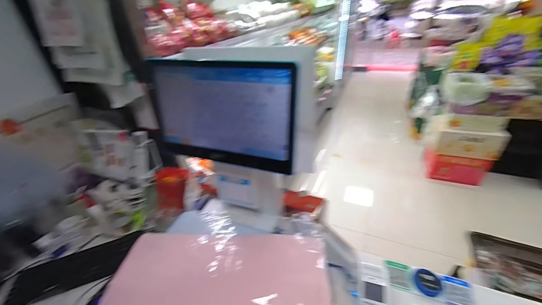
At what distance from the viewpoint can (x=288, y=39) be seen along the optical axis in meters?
2.181

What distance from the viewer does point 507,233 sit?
191.0 centimetres

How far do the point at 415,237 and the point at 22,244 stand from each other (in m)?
2.551

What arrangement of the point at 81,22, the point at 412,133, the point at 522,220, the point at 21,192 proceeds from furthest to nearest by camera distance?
the point at 412,133 → the point at 522,220 → the point at 21,192 → the point at 81,22

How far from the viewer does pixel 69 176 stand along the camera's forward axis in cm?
89.5

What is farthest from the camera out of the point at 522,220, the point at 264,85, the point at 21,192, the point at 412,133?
the point at 412,133

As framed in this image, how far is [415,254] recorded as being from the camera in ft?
5.289

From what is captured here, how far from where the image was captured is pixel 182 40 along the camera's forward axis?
41.05 inches

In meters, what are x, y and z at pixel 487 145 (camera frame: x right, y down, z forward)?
(1.572, -0.054, 1.724)

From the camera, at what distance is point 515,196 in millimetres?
1873

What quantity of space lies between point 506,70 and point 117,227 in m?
2.598

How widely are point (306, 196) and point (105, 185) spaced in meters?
0.765

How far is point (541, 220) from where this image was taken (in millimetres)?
1877

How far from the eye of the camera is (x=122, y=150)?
2.879ft

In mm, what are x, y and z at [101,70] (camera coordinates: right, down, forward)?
(-512, -248, 717)

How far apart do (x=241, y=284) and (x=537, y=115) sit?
7.687 feet

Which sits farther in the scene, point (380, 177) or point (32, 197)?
point (380, 177)

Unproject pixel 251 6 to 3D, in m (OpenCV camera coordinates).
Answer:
(-0.138, -1.013, 1.652)

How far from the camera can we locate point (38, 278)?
69.6cm

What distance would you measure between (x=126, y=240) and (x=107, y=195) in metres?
0.206

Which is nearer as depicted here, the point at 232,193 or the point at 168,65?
the point at 168,65

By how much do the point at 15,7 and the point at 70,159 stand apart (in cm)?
48.1

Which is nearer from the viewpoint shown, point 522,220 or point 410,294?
point 410,294
